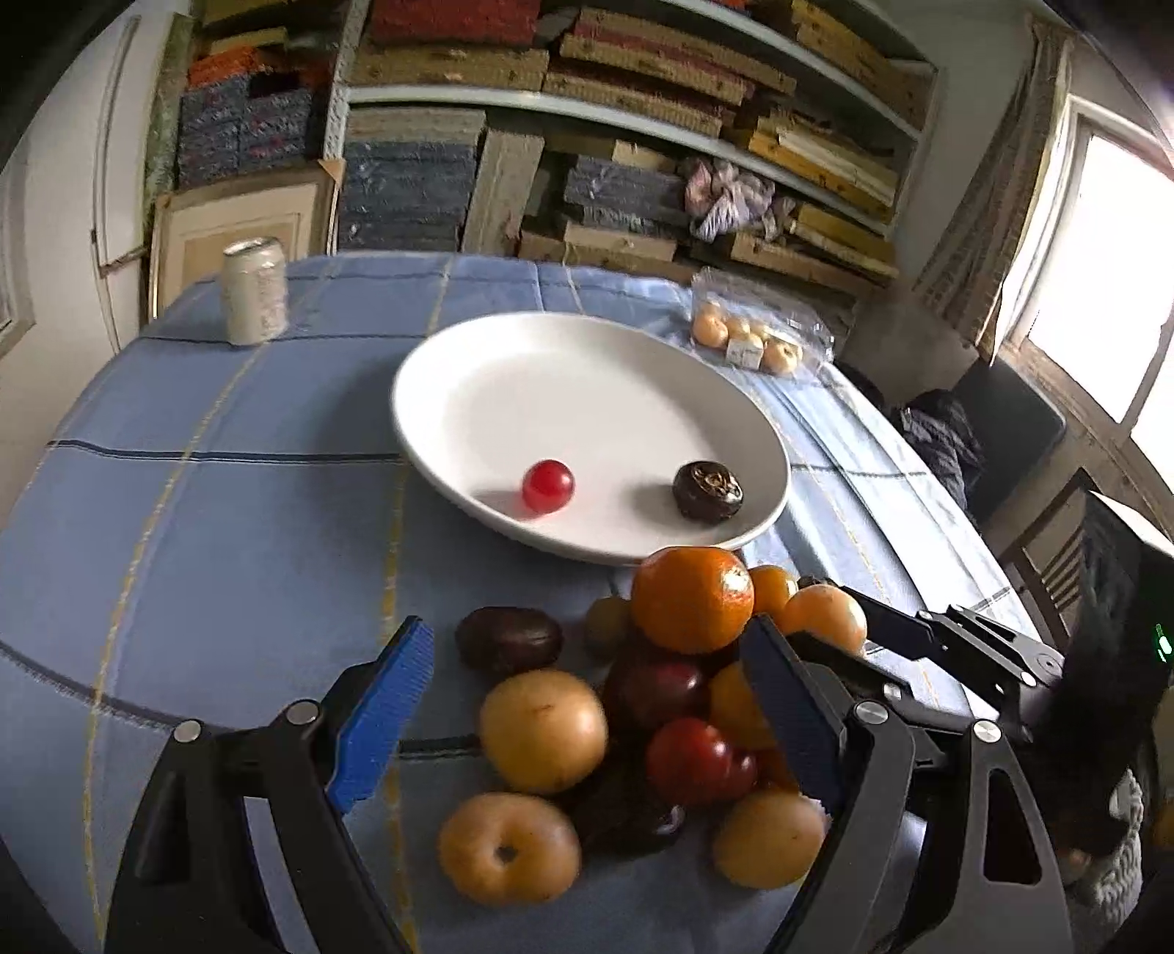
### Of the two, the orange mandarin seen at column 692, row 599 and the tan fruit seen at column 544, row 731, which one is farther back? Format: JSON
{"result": "orange mandarin"}

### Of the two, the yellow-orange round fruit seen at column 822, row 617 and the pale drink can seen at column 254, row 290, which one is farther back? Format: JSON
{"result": "pale drink can"}

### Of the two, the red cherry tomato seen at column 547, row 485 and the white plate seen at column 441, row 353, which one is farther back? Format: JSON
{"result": "white plate"}

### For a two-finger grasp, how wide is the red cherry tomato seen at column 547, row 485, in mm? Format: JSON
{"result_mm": 29}

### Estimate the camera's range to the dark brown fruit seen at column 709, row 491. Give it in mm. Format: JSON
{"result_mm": 242}

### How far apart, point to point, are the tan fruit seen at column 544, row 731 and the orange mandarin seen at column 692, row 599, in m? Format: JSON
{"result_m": 0.067}

